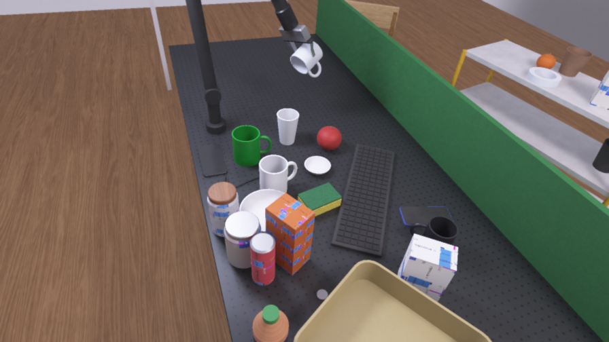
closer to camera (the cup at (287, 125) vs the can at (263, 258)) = can
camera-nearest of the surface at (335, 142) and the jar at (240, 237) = jar at (240, 237)
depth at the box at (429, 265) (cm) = 75.6
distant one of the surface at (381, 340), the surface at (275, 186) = surface at (275, 186)
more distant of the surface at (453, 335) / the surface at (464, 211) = surface at (464, 211)
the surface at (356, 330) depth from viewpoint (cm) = 77.8
